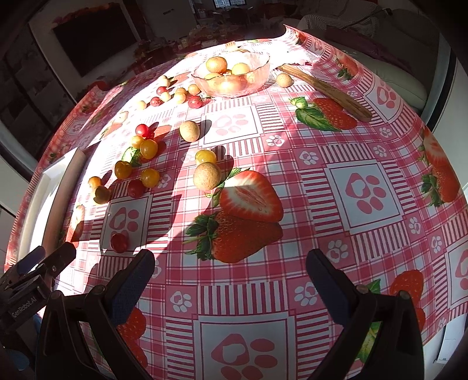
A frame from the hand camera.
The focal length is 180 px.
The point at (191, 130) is 1.9 cm above the table.
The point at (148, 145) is 1.9 cm above the table.
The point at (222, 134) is 0.0 cm above the table.
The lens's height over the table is 13.9 cm.
